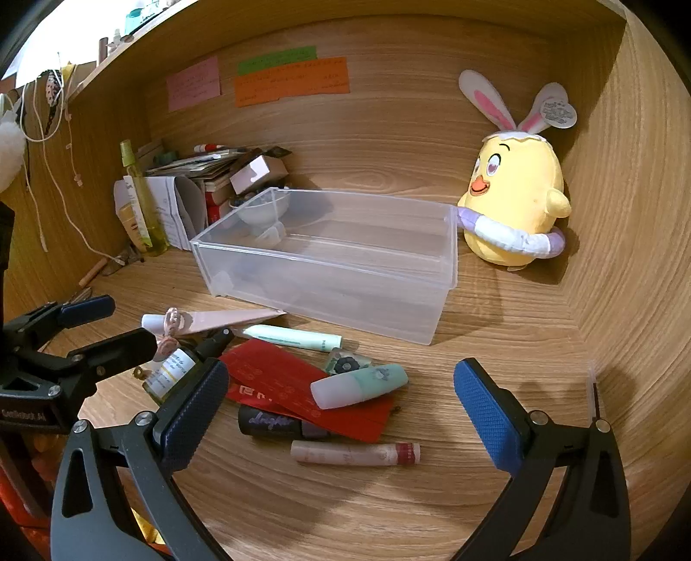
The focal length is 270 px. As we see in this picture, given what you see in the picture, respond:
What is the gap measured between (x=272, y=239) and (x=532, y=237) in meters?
0.337

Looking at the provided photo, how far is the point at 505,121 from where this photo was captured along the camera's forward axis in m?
0.255

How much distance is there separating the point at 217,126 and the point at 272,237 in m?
0.272

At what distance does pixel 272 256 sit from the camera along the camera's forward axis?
221mm

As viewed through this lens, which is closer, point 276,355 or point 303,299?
point 276,355

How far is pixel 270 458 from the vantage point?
0.503 ft

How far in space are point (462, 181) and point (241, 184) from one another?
35.7 centimetres

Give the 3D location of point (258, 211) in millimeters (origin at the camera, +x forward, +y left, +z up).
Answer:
(346, 113, 103)

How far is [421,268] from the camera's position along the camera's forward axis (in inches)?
12.50

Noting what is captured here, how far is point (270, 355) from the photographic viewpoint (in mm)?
196

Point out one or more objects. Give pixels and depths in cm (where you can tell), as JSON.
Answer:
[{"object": "yellow chick plush", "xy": [514, 206], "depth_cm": 23.4}, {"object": "dark tube", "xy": [276, 423], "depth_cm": 15.4}, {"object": "pale green pen", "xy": [290, 337], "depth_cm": 22.9}, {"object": "clear plastic bin", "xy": [337, 263]}, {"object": "pale pink lipstick-like stick", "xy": [356, 452], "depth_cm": 14.4}, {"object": "red envelope", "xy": [302, 389], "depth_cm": 17.0}]

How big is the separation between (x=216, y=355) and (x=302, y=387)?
8.3 cm

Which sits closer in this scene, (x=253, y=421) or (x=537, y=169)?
(x=253, y=421)

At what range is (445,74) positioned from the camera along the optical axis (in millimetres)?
275

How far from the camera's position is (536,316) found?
0.777 ft

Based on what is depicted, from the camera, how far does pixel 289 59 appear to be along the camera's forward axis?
1.006 feet

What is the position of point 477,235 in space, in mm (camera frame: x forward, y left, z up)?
(261, -149, 55)

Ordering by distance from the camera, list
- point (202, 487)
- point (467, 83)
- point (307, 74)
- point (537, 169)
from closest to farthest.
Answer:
point (202, 487) < point (537, 169) < point (467, 83) < point (307, 74)
